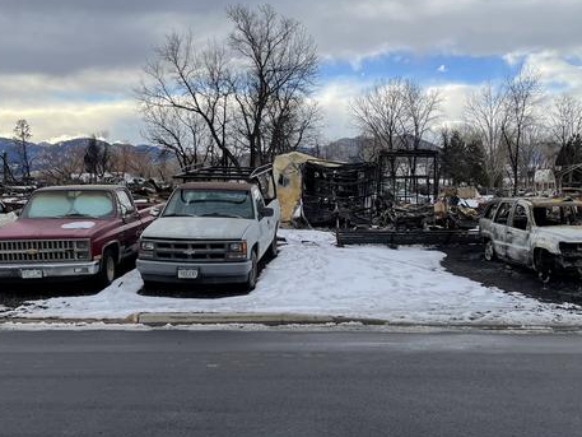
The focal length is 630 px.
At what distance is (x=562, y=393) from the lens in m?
5.45

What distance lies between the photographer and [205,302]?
1010cm

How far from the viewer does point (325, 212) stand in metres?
23.2

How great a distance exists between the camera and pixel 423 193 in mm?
29810

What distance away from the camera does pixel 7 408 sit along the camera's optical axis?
5.23m

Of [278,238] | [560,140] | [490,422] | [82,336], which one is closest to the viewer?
[490,422]

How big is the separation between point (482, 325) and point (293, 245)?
8.24 m

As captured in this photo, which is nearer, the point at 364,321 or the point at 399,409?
the point at 399,409

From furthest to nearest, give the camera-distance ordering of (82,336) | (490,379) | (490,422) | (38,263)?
(38,263) > (82,336) > (490,379) > (490,422)

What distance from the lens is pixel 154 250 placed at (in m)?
10.4

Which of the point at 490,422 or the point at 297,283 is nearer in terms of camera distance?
the point at 490,422

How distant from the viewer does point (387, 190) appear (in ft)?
88.1

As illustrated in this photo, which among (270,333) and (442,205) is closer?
(270,333)

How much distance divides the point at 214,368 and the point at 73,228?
5.50 metres

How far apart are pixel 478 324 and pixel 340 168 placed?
1591cm

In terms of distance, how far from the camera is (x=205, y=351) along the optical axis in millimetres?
7157

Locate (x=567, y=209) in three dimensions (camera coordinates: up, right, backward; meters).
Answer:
(0.18, 5.72, -12.71)

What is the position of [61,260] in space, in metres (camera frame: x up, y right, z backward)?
(-0.69, -3.75, -10.55)

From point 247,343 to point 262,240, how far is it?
4.93m

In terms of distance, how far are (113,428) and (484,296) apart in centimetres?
757

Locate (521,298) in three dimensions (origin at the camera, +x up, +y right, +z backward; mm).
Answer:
(-1361, 3911, -10466)

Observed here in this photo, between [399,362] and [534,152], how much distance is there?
77.2m

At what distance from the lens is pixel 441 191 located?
31.4m
